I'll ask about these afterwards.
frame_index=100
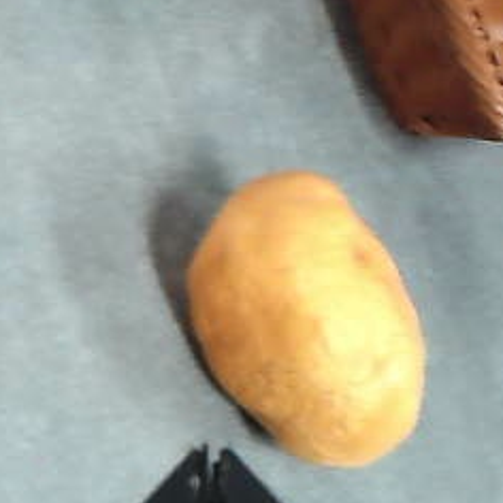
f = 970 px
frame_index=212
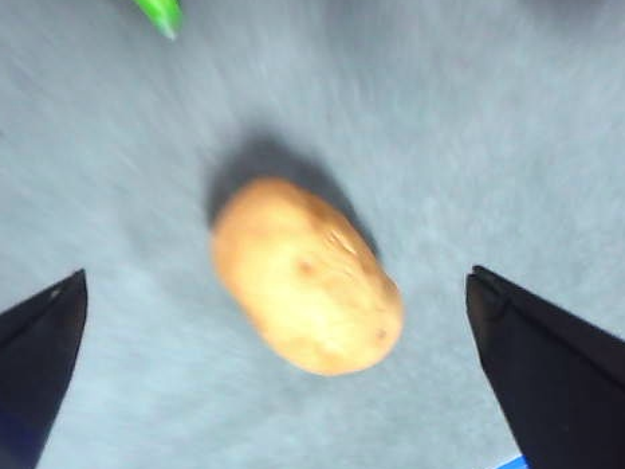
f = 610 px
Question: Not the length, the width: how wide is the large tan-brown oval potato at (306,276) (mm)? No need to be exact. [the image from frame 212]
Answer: about 55 millimeters

